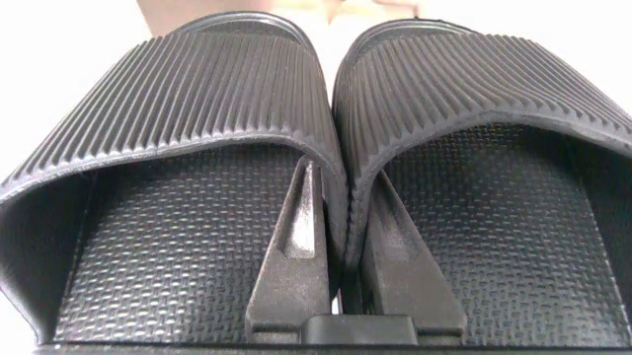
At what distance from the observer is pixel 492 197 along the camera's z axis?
0.510 ft

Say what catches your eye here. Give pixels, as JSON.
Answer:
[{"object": "black slippers", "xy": [197, 128]}]
